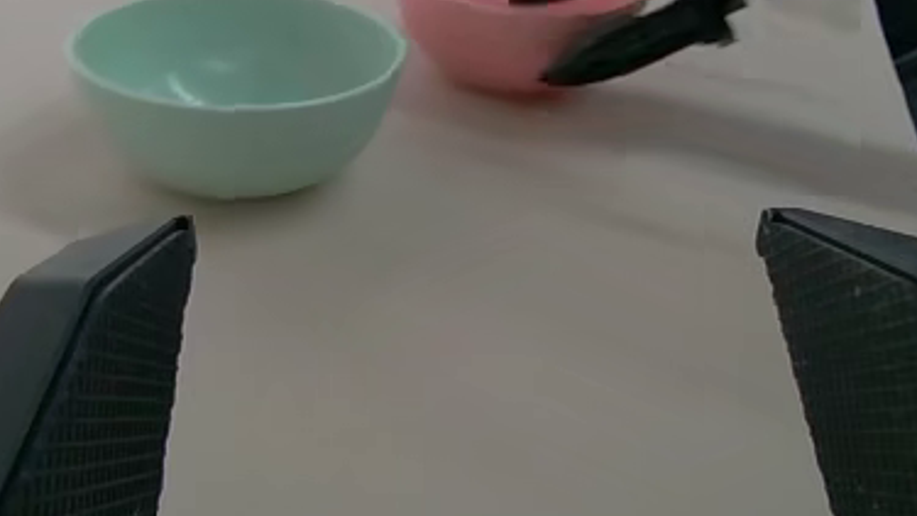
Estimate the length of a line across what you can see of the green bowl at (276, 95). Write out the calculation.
Physical span ≈ 11.6 cm
Opposite edges: (84, 95), (392, 95)
Apparent span = 392 - 84 = 308 px
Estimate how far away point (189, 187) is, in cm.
37.4
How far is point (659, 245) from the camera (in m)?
0.38
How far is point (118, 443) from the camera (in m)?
0.08
